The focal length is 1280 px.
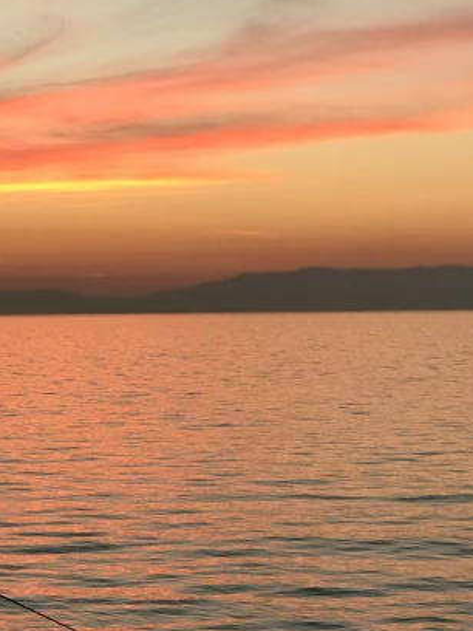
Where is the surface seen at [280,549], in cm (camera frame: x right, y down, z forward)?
(85, 458, 2542)

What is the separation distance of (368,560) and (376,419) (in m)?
34.2

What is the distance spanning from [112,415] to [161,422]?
641 cm

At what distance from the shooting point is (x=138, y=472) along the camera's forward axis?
3925 cm

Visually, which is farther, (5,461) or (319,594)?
(5,461)

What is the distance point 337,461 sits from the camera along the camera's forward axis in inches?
1636

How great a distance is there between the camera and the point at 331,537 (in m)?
27.0

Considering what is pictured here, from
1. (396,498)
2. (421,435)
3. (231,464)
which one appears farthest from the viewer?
(421,435)

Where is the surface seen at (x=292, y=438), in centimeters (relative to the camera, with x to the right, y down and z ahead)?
(213, 467, 4909)

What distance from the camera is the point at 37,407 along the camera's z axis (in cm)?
6919

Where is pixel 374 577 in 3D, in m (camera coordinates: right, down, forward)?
(2.39, 4.55, 22.65)

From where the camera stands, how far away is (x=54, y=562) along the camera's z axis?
24.3m

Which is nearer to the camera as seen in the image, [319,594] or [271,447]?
[319,594]

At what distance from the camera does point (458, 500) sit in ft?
108

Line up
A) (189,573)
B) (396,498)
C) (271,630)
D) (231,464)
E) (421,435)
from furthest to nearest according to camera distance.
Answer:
1. (421,435)
2. (231,464)
3. (396,498)
4. (189,573)
5. (271,630)

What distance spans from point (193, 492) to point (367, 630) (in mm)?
15942

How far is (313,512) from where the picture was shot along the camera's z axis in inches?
1203

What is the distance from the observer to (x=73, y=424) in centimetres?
5761

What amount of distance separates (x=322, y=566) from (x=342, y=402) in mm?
46334

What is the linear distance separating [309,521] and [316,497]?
4222 mm

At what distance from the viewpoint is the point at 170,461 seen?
41983mm

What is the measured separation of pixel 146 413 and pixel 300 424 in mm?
10559

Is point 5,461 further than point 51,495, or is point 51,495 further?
point 5,461
